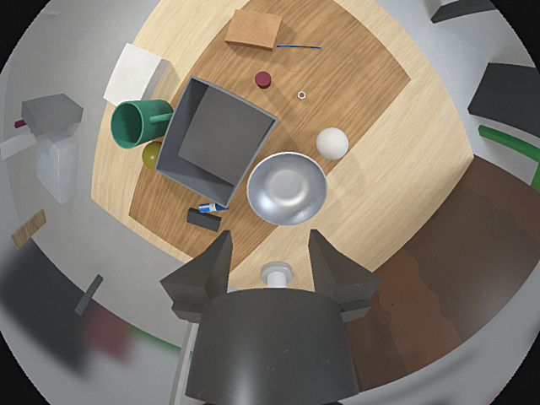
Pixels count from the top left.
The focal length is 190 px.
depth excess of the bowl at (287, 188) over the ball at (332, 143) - 3.7 inches
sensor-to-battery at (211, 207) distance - 14.7 inches
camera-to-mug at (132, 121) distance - 10.1 inches
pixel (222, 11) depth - 7.8 inches
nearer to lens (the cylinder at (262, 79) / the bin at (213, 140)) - The cylinder
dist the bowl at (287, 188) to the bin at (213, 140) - 6.7 inches
